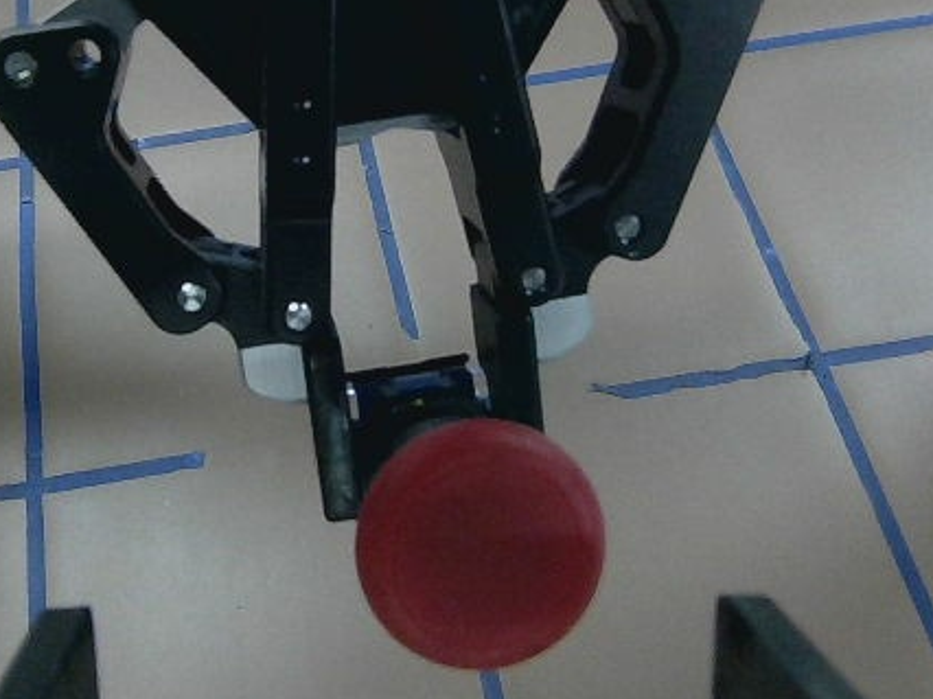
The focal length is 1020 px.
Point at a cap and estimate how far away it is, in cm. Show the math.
Pixel: (478, 542)
Opposite edges: (480, 419), (480, 671)
Span in pixels = 671 - 419 = 252 px
Real span ≈ 4.3 cm
Distance from the camera = focal length × real span / span in pixels = 1020 × 4.3 / 252 = 17.4 cm
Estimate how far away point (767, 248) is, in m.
0.656
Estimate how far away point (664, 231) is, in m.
0.198
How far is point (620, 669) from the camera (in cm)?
53.6
